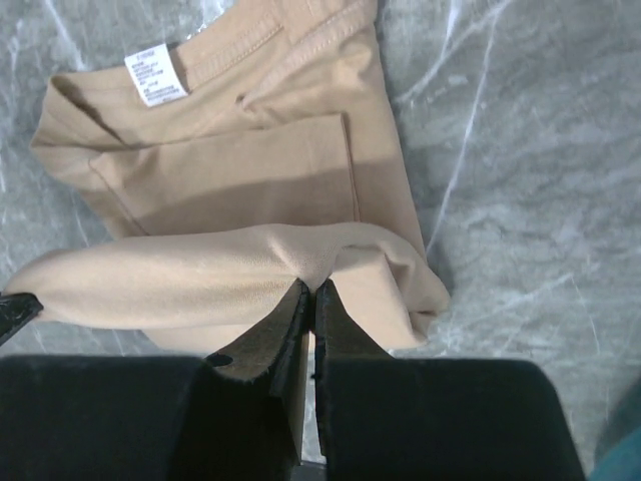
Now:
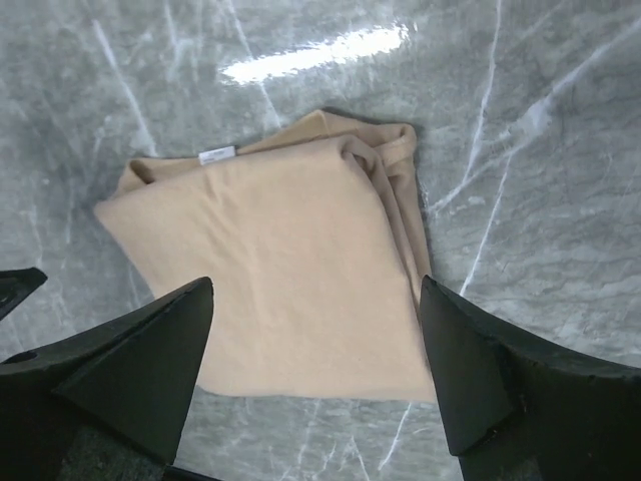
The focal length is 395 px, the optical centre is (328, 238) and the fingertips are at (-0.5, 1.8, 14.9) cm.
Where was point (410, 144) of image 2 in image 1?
[368, 9]
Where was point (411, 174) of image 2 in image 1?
[372, 53]
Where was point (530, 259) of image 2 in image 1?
[522, 149]
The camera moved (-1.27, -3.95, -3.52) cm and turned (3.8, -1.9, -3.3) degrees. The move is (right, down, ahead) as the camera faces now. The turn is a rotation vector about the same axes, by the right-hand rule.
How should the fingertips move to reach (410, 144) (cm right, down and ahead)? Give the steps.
In image 1: (368, 9)
Lens distortion: small
With the camera's turn undone = (368, 9) rotated by (-3.8, 1.9, 3.3) degrees = (392, 45)
Parallax in y = 45 - 144 = -99 px
Pixels from centre = 45 - 238 = -193 px
Depth = (focal length · move down - pixels from centre · move ahead) / parallax = (395 · (-3.95) - (-193) · (-3.52)) / (-99) = (-1560.25 - 679.36) / (-99) = -2239.61 / (-99) = 22.6 cm
Right of the camera = (x - centre x) · depth / focal length = (410 - 328) · 22.6 / 395 = 4.7 cm
Down from the camera = (y - centre y) · depth / focal length = (144 - 238) · 22.6 / 395 = -5.4 cm
From the fingertips = (right, down, depth) - fingertips = (4.7, -5.4, 22.6) - (-0.5, 1.8, 14.9) = (5.2, -7.2, 7.7) cm
Between the fingers? no
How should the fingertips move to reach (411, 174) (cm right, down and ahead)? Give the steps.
In image 1: (372, 53)
Lens distortion: small
With the camera's turn undone = (372, 53) rotated by (-3.8, 1.9, 3.3) degrees = (394, 86)
Parallax in y = 86 - 174 = -88 px
Pixels from centre = 86 - 238 = -152 px
Depth = (focal length · move down - pixels from centre · move ahead) / parallax = (395 · (-3.95) - (-152) · (-3.52)) / (-88) = (-1560.25 - 535.04) / (-88) = -2095.29 / (-88) = 23.8 cm
Right of the camera = (x - centre x) · depth / focal length = (411 - 328) · 23.8 / 395 = 5.0 cm
Down from the camera = (y - centre y) · depth / focal length = (174 - 238) · 23.8 / 395 = -3.9 cm
From the fingertips = (right, down, depth) - fingertips = (5.0, -3.9, 23.8) - (-0.5, 1.8, 14.9) = (5.5, -5.7, 8.9) cm
Between the fingers? no
